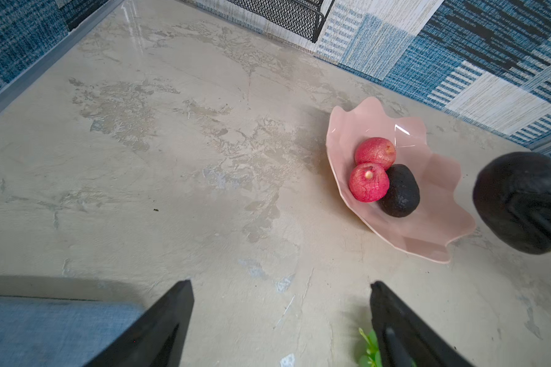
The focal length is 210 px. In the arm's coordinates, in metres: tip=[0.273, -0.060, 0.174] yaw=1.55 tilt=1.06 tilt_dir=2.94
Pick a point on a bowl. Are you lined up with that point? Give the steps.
Bowl: at (420, 233)
Spot straight below the gripper: (232, 307)
Gap right in the picture ≈ 0.257 m
Gap up in the picture ≈ 0.085 m
Picture right, in the arm's axes = (cos(yaw), sin(yaw)) = (cos(1.55), sin(1.55)) = (0.021, 1.000)
Picture up, in the arm's axes = (-sin(yaw), cos(yaw)) = (-1.000, 0.021)
Move = gap right × picture right + gap up × picture up = 0.257 × (0.021, 1.000) + 0.085 × (-1.000, 0.021) = (-0.080, 0.259) m
Target = tip + move = (0.273, -0.060) + (-0.080, 0.259) = (0.193, 0.199) m
Length of the move = √((-0.080)² + 0.259²) = 0.271 m
Lined up (within 0.02 m)? 0.271 ≥ 0.02, so no
